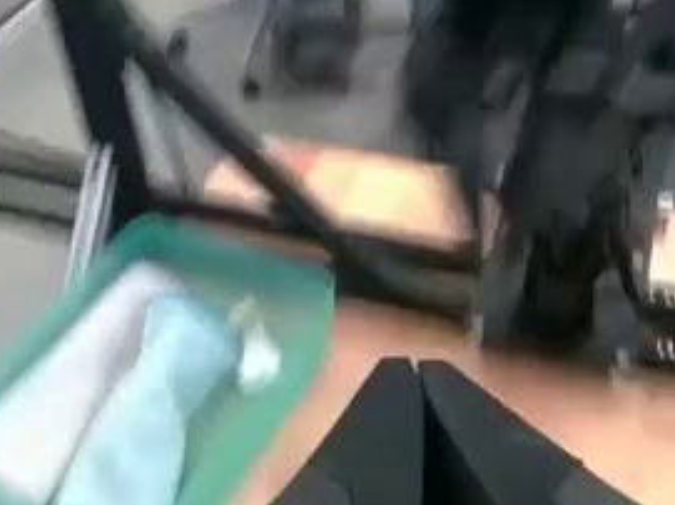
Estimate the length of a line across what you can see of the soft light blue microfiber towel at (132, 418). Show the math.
Physical size: about 6.1 cm
Opposite edges: (103, 406), (186, 441)
Size in the image = sqrt((186 - 103)^2 + (441 - 406)^2) = 90 px
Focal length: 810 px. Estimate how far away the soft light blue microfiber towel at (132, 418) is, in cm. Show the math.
Depth = focal length * physical size / size in the image = 810 * 6.1 / 90 = 54.9 cm
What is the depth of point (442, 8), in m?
0.32
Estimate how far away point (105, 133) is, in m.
0.65
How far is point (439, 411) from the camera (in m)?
0.09
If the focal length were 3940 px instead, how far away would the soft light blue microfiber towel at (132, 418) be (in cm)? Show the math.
Depth = focal length * physical size / size in the image = 3940 * 6.1 / 90 = 267.0 cm
